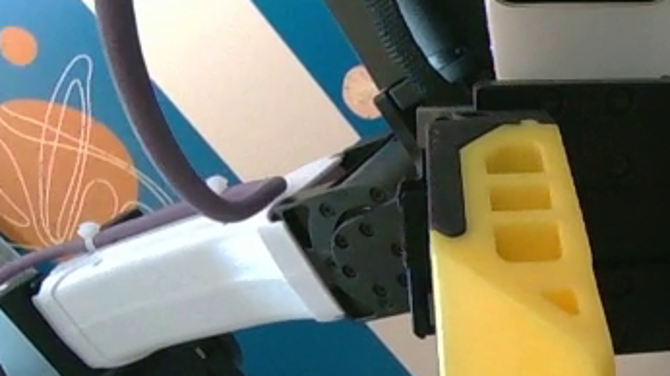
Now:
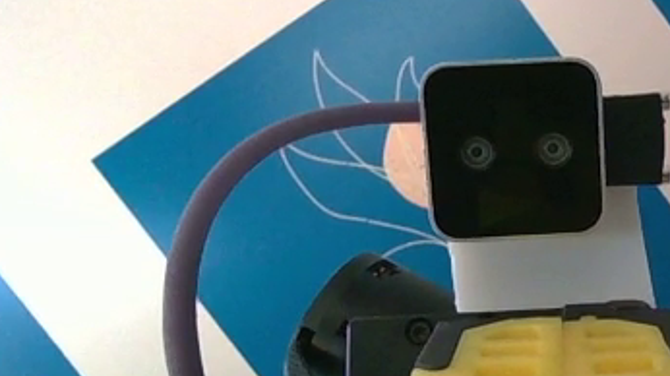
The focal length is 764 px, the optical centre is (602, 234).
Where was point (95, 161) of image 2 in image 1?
out of view
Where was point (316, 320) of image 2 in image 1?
moved
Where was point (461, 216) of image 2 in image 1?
moved
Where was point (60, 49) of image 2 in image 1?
out of view
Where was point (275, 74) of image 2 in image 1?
out of view
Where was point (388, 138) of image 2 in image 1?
out of view
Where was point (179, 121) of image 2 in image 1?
out of view
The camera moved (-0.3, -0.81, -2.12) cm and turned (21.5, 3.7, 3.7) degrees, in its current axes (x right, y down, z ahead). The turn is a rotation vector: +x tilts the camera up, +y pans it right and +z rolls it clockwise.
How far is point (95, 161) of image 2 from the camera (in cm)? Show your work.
Match in image 1: out of view, so can't triangulate
Depth by eye ≈ 69.2 cm
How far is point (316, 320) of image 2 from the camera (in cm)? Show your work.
Match in image 1: it moved, so can't triangulate
Depth by eye ≈ 24.8 cm
